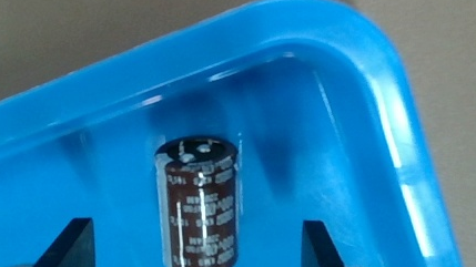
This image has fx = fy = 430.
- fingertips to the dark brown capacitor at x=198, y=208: 0.027 m.
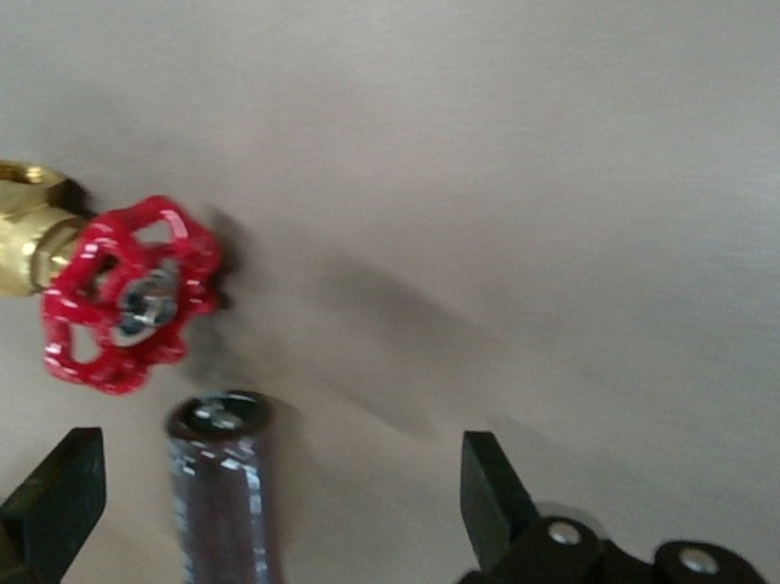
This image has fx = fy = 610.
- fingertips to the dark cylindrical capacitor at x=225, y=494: 0.017 m.
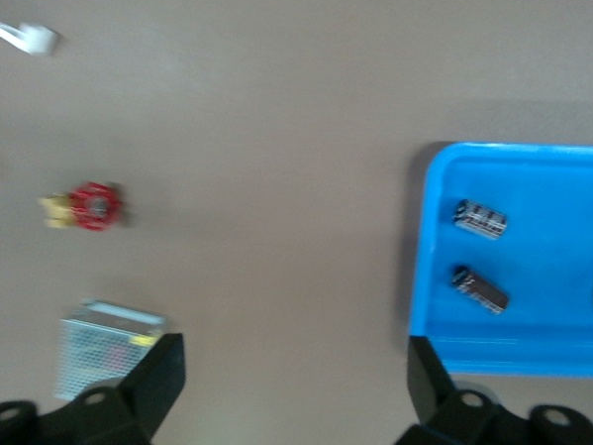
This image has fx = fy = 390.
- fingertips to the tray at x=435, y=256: 0.306 m.
